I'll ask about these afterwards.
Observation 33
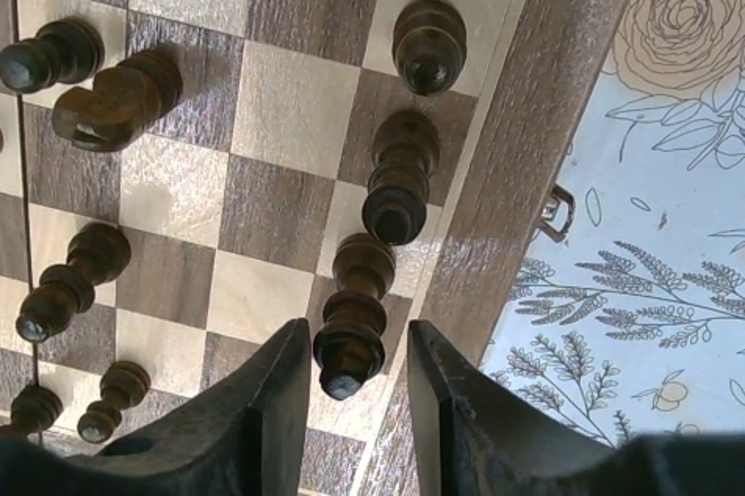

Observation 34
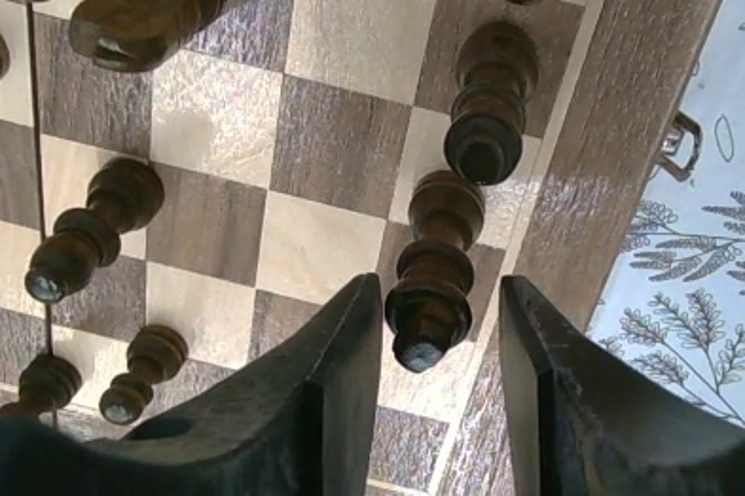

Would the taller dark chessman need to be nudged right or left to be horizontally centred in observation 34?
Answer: right
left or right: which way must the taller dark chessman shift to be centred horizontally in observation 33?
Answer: right
